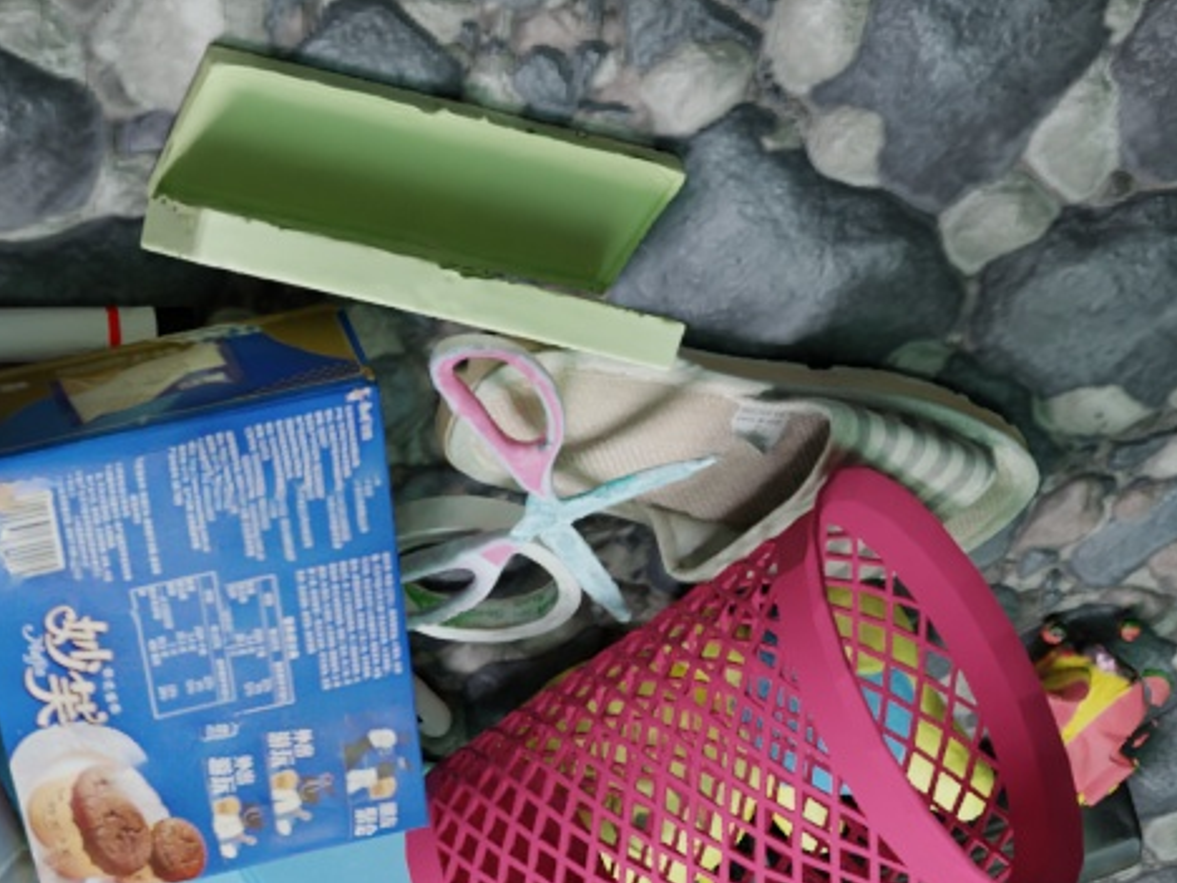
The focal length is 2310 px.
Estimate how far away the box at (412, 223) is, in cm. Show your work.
Opposite edges: (147, 199), (683, 326)
Physical size ≈ 19.2 cm
Apparent size = sqrt((683 - 147)^2 + (326 - 199)^2) = 551 px
Distance from the camera = focal length * physical size / apparent size = 2310 * 19.2 / 551 = 80.5 cm
